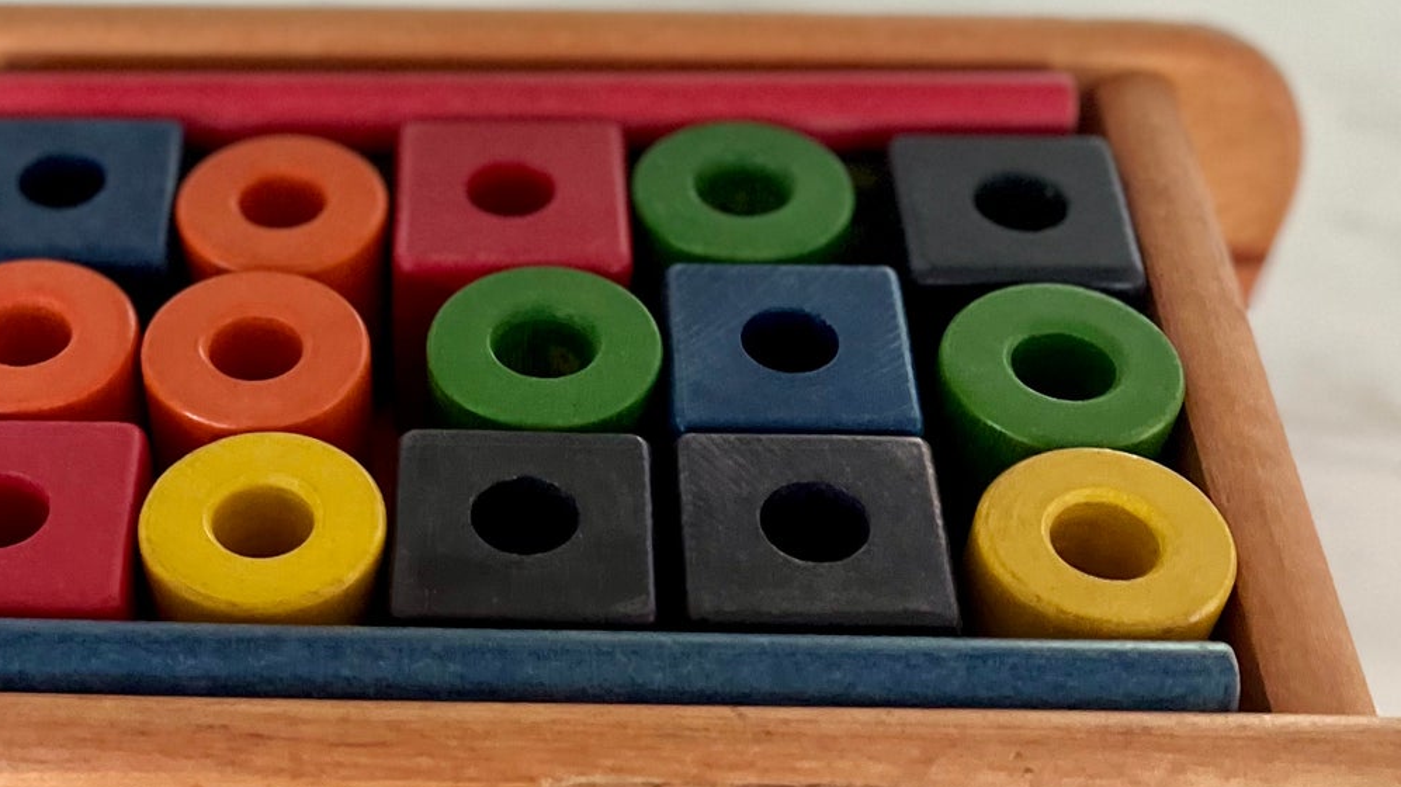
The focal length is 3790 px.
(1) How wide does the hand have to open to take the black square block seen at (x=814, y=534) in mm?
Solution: 38
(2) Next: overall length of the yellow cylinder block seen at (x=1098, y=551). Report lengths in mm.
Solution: 37
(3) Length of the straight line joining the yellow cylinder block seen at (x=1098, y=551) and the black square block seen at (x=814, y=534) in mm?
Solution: 41
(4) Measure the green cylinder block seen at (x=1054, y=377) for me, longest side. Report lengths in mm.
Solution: 36
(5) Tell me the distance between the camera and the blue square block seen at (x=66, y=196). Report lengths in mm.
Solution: 604
